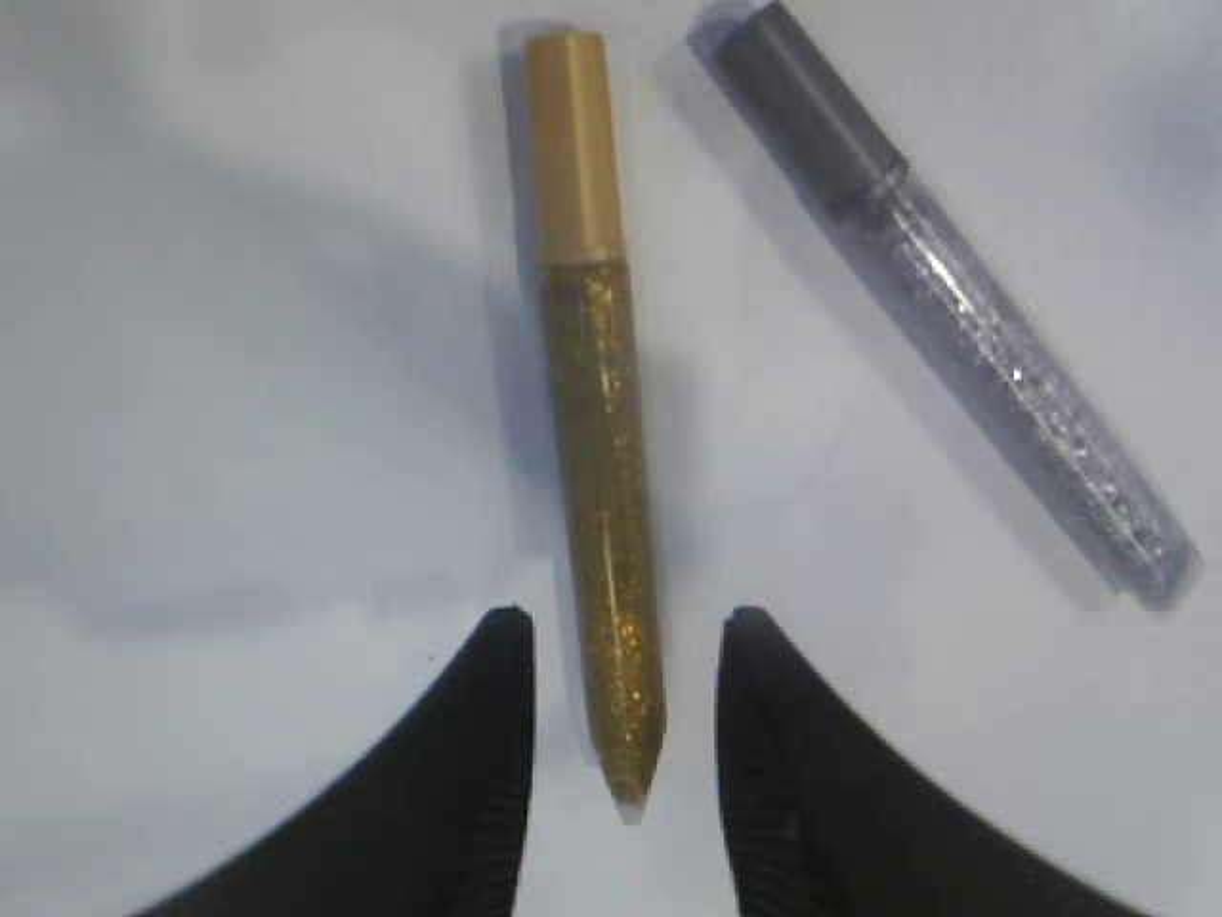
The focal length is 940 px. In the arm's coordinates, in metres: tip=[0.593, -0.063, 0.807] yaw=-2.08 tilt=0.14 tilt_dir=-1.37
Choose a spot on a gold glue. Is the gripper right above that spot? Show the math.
Gold glue: at (596, 423)
Where the gripper would land: (604, 562)
Error right in the picture ≈ -0.001 m
Error up in the picture ≈ 0.024 m
Picture right, in the arm's axes = (cos(yaw), sin(yaw)) = (cos(-2.08), sin(-2.08)) = (-0.487, -0.873)
Picture up, in the arm's axes = (-sin(yaw), cos(yaw)) = (0.873, -0.487)
Move = error right × picture right + error up × picture up = -0.001 × (-0.487, -0.873) + 0.024 × (0.873, -0.487) = (0.021, -0.011) m
New position = tip + move = (0.593, -0.063) + (0.021, -0.011) = (0.614, -0.074) m
Distance to move = √(0.021² + (-0.011)²) = 0.024 m
Lined up (within 0.02 m)? 0.024 ≥ 0.02, so no
